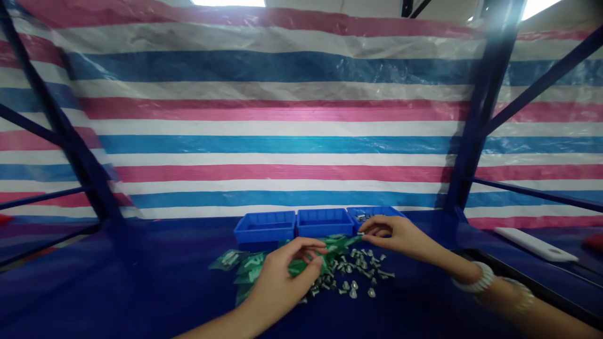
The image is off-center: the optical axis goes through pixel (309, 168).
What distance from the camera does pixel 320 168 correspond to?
0.53 meters

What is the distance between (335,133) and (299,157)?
15.7 cm

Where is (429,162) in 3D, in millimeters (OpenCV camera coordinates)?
(402, -26, 505)

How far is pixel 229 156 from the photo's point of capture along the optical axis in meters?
0.52

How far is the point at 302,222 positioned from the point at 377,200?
30.0 centimetres

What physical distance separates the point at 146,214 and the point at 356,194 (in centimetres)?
76.0

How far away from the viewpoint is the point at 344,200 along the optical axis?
56.3 centimetres

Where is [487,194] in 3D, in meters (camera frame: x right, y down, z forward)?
(0.653, 0.129, 0.555)

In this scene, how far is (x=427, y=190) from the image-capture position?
0.54 metres

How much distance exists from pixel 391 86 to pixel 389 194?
0.46 metres

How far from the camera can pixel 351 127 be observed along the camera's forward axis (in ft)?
1.55

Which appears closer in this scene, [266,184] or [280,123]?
[280,123]

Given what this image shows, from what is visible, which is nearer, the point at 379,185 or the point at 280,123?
the point at 280,123

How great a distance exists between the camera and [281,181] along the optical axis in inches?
21.43

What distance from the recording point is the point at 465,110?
440 mm

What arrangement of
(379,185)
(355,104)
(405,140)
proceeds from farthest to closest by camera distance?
(379,185) > (405,140) > (355,104)

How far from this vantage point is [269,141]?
482 millimetres

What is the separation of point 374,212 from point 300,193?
0.26 meters

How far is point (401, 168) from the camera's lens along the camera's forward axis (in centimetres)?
51.8

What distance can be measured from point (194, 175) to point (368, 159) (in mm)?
605

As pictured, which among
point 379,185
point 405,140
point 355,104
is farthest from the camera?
point 379,185

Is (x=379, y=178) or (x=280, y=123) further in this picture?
(x=379, y=178)

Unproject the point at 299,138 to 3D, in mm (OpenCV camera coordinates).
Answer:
(-32, -124, 483)
